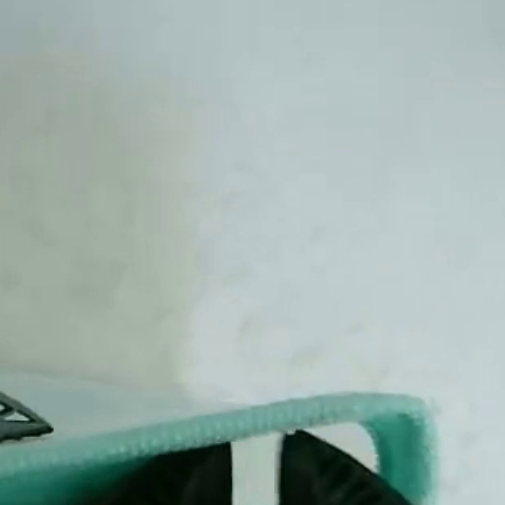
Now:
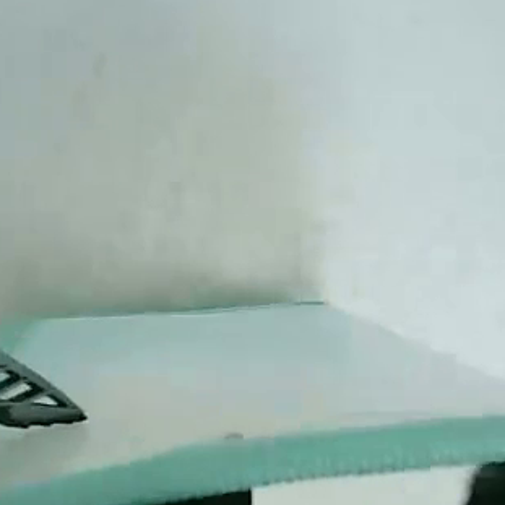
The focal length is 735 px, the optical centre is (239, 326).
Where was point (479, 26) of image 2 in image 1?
out of view
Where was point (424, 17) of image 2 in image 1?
out of view
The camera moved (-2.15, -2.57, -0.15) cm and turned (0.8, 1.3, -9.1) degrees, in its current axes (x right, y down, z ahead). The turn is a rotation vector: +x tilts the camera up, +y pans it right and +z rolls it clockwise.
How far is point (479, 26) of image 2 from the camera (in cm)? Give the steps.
Match in image 1: out of view, so can't triangulate
Depth by eye ≈ 33.3 cm
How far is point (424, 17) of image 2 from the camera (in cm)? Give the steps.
Match in image 1: out of view, so can't triangulate
Depth by eye ≈ 32.7 cm
